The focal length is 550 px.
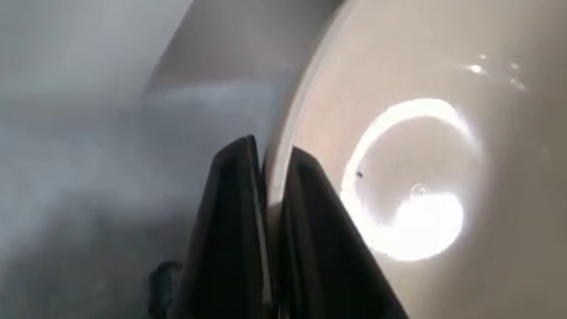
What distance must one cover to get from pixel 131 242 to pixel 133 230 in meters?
0.017

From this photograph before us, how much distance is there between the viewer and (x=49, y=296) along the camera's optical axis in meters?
0.680

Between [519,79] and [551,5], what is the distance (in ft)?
0.075

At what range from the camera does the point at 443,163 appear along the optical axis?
17.5cm

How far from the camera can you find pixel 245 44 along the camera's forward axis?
68.9cm

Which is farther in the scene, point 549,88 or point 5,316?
point 5,316

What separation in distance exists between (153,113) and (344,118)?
2.196 ft

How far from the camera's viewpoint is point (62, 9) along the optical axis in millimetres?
381

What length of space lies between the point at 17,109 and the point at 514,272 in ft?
1.816

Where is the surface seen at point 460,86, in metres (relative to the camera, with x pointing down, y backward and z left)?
(-0.021, -0.170, -0.052)

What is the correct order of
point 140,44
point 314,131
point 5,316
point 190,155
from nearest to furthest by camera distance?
point 314,131
point 140,44
point 5,316
point 190,155

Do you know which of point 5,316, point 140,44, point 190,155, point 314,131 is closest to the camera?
point 314,131

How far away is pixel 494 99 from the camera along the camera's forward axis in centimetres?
17.3

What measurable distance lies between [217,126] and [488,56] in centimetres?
68.2

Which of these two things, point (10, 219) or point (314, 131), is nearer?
point (314, 131)

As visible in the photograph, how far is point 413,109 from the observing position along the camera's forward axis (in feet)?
0.557

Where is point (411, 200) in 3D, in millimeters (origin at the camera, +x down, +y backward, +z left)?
(13, -174, -39)

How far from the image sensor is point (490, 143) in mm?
177

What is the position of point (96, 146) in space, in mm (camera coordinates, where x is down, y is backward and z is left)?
(-17, -743, 263)

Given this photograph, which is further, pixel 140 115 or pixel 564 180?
pixel 140 115

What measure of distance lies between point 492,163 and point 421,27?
0.052m

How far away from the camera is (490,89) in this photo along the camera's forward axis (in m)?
0.172

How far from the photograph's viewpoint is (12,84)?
1.631 ft
